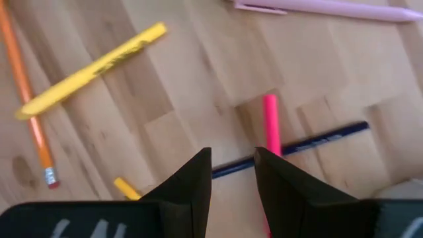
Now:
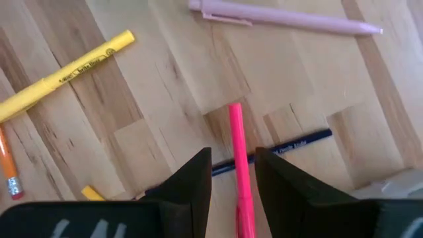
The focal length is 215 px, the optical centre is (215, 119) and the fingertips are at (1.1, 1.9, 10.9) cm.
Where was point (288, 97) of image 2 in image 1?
[322, 88]
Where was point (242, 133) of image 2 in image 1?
[276, 125]
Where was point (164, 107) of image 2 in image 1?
[194, 99]
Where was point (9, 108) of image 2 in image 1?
[46, 100]
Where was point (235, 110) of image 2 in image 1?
[269, 101]
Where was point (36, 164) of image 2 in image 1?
[70, 155]
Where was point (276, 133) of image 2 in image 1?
[309, 125]
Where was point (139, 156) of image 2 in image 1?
[169, 148]
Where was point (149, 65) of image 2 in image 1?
[181, 56]
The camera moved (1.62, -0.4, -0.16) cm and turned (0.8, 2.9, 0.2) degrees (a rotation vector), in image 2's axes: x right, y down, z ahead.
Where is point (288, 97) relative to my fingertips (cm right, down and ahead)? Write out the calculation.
In image 1: (322, 88)
Lens distortion: small
Corrected for the turn = (322, 88) rotated by (-0.8, -2.9, -0.2) degrees = (308, 91)
Disparity in x = 308 − 288 = 20 px
Pixels from centre = 308 − 215 = 93 px
Depth = (focal length × move right − pixels from centre × move ahead) / disparity = (215 × 1.62 − 93 × (-0.16)) / 20 = (348.3 − (-14.88)) / 20 = 363.18 / 20 = 18.2 cm
Right of the camera = (x − centre x) × depth / focal length = (288 − 215) × 18.2 / 215 = 6.2 cm
Down from the camera = (y − centre y) × depth / focal length = (97 − 119) × 18.2 / 215 = -1.9 cm
Offset = (right, down, depth) − fingertips = (6.2, -1.9, 18.2) − (1.1, 1.9, 10.9) = (5.1, -3.8, 7.3) cm
Between the fingers? no
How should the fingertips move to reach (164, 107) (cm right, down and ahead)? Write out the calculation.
In image 1: (194, 99)
Lens distortion: small
Corrected for the turn = (194, 99) rotated by (-0.8, -2.9, -0.2) degrees = (183, 102)
Disparity in x = 183 − 164 = 19 px
Pixels from centre = 183 − 215 = -32 px
Depth = (focal length × move right − pixels from centre × move ahead) / disparity = (215 × 1.62 − (-32) × (-0.16)) / 19 = (348.3 − 5.12) / 19 = 343.18 / 19 = 18.1 cm
Right of the camera = (x − centre x) × depth / focal length = (164 − 215) × 18.1 / 215 = -4.3 cm
Down from the camera = (y − centre y) × depth / focal length = (107 − 119) × 18.1 / 215 = -1.0 cm
Offset = (right, down, depth) − fingertips = (-4.3, -1.0, 18.1) − (1.1, 1.9, 10.9) = (-5.4, -2.9, 7.2) cm
Between the fingers? no
